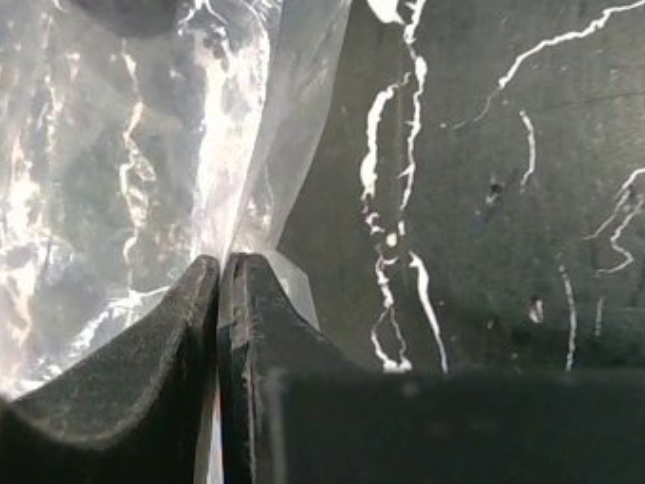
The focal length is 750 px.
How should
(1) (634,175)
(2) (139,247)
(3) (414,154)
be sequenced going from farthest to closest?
(2) (139,247) > (3) (414,154) > (1) (634,175)

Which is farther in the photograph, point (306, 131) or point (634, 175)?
point (306, 131)

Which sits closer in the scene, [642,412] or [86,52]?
[642,412]

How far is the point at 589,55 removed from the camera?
15.4cm

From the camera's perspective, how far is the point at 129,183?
0.690ft

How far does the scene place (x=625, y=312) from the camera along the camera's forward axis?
6.04 inches

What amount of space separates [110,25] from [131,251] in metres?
0.067

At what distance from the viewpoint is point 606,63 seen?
0.500 feet

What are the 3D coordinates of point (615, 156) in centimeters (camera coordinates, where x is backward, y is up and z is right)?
(-15.3, 1.7, 5.8)

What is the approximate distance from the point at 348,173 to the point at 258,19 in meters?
0.046

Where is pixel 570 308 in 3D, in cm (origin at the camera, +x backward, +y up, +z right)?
(-15.9, -1.3, 5.1)

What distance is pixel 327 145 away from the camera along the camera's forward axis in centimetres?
19.1

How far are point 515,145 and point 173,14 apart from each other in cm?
10.1

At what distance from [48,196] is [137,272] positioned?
0.039 m

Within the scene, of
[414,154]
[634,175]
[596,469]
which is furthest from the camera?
[414,154]

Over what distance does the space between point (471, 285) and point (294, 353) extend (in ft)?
0.293

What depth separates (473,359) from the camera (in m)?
0.172

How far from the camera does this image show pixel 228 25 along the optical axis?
0.633ft

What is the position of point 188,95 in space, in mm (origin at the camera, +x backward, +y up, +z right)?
(-201, 40, -37)

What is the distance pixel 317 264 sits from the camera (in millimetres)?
193

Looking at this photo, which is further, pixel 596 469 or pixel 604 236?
pixel 604 236

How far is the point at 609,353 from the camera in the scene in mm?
155

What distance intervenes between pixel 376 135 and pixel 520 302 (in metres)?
0.052
